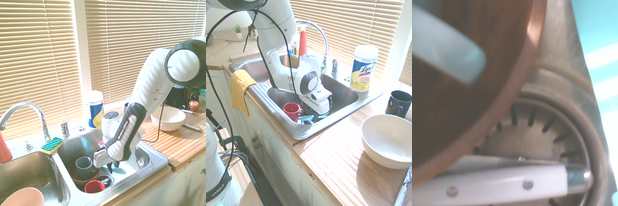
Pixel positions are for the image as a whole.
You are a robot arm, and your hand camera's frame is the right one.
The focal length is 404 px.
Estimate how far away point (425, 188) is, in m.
0.188
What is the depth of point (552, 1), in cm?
21.6
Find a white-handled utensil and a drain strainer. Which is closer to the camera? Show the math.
White-handled utensil: pixel (492, 184), depth ≈ 19.2 cm
Drain strainer: pixel (545, 144), depth ≈ 22.5 cm
Comparison: 19.2 < 22.5
Closer: white-handled utensil
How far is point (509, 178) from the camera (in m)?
0.194
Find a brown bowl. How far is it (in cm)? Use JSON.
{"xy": [478, 30], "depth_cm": 19.9}
